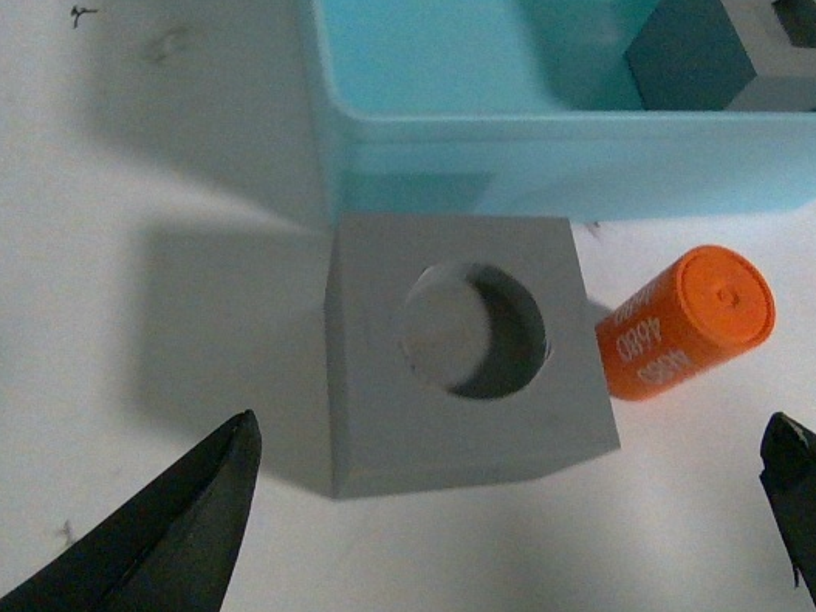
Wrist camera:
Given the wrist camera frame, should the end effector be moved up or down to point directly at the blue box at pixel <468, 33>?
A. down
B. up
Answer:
B. up
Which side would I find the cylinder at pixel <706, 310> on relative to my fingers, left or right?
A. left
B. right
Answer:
B. right
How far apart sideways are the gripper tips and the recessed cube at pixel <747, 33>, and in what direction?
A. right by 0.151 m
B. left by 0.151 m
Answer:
A. right by 0.151 m
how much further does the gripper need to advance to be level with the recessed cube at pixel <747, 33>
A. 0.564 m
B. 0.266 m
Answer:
B. 0.266 m
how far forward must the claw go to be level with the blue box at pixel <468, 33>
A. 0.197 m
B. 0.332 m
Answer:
B. 0.332 m
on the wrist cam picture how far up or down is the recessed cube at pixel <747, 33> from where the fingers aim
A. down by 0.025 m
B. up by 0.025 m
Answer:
B. up by 0.025 m
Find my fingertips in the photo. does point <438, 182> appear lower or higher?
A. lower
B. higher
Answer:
B. higher
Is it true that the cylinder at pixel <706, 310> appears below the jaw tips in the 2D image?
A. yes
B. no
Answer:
B. no
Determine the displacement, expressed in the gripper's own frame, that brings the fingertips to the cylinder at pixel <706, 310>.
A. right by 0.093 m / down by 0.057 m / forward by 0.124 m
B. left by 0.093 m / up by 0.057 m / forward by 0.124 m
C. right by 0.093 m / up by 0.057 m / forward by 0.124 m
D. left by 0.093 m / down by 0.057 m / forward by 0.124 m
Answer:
A. right by 0.093 m / down by 0.057 m / forward by 0.124 m
